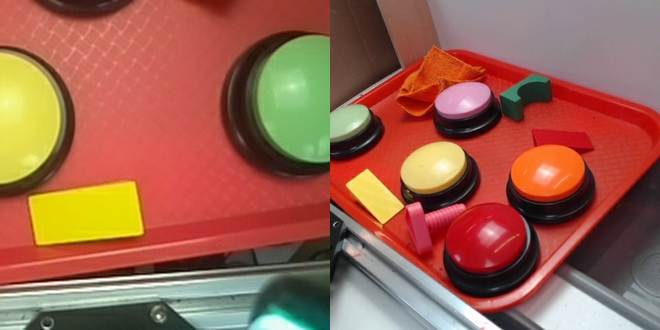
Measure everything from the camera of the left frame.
Prompt: What is the true 3D distance from pixel [0, 63] to pixel [14, 165]? Measure in millimeters.
Response: Around 58mm, point to point.

Prompt: please estimate depth for pixel [156, 117]
Measure in millimeters.
Response: That's 322mm.

Prompt: Need to know the nearer one: pixel [0, 63] or pixel [170, 207].
Response: Pixel [0, 63].

Prompt: Find the distance between pixel [188, 5] and the camera. Measure in millimeters.
Response: Estimated at 330mm.

Prompt: Could you estimate how far pixel [14, 165] is from the camera? Measure in millimeters.
Response: I'd say 274mm.

Prompt: What is the depth value of pixel [110, 201]? Measure in millimeters.
Response: Estimated at 298mm.

Prompt: What is the depth value of pixel [283, 72]? Measure in millimeters.
Response: About 295mm from the camera.

